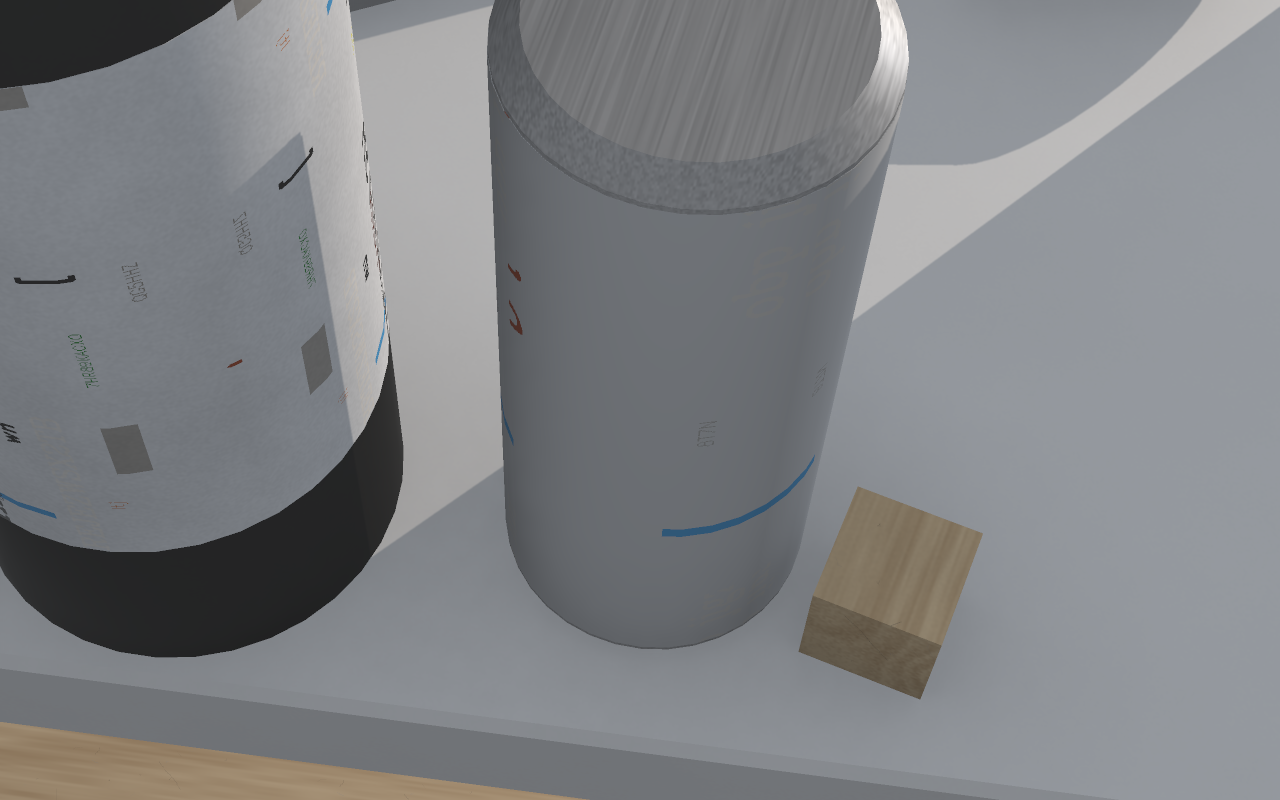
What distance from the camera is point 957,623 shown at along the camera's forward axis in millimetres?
356

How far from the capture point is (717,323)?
261mm

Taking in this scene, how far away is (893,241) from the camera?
0.399m

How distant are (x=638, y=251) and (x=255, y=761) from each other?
1.030m

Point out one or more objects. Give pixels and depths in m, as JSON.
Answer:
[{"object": "can", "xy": [677, 289], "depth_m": 0.254}]

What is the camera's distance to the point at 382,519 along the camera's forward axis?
14.02 inches

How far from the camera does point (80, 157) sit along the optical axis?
9.13 inches

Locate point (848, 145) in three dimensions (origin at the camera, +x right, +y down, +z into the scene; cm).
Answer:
(2.5, -3.1, 24.3)

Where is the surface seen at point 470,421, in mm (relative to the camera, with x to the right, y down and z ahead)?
(-31, 4, 374)

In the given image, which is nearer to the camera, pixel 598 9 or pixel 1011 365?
pixel 598 9

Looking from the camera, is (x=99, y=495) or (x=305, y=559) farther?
(x=305, y=559)

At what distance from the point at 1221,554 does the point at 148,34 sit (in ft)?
0.739

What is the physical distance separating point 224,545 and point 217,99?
0.101 m

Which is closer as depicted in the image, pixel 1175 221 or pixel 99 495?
pixel 99 495

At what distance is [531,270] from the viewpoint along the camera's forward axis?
0.268 metres

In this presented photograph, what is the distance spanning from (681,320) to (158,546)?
101 mm

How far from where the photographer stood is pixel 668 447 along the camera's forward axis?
28.8 cm

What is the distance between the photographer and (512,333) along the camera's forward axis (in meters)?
0.289
